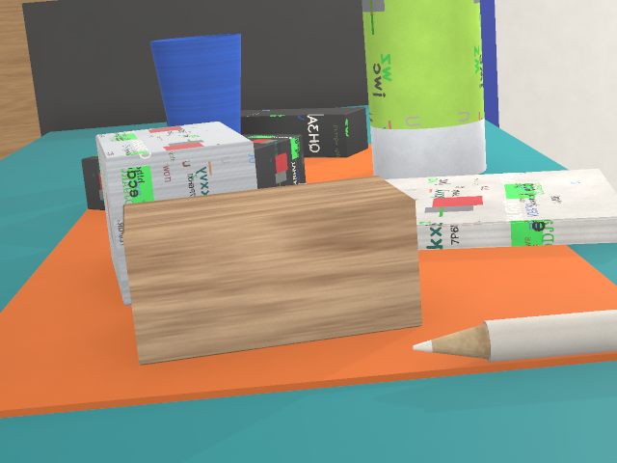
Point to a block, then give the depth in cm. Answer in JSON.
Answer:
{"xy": [271, 267], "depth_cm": 40.3}

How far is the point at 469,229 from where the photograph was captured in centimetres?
53.7

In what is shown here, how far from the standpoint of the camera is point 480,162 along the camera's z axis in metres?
0.746

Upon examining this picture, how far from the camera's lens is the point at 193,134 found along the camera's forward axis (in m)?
0.527

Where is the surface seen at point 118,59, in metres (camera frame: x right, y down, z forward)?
(-0.244, -0.221, 1.259)

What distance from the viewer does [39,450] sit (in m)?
0.339

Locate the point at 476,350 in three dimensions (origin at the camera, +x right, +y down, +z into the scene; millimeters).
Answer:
(63, 45, 370)

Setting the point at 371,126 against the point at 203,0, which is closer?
the point at 371,126

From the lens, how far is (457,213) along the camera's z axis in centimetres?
56.0

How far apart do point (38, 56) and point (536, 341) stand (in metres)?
1.022

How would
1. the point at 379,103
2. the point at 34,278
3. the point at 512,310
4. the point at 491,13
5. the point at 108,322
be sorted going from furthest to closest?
the point at 491,13 → the point at 379,103 → the point at 34,278 → the point at 108,322 → the point at 512,310

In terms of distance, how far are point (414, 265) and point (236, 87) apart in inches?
18.63

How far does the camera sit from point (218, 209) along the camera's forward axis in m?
0.419

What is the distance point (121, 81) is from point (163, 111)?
0.065 m

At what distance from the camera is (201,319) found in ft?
1.322

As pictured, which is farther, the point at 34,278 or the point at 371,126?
the point at 371,126

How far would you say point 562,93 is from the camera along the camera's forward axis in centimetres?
334.0

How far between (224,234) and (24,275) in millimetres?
221
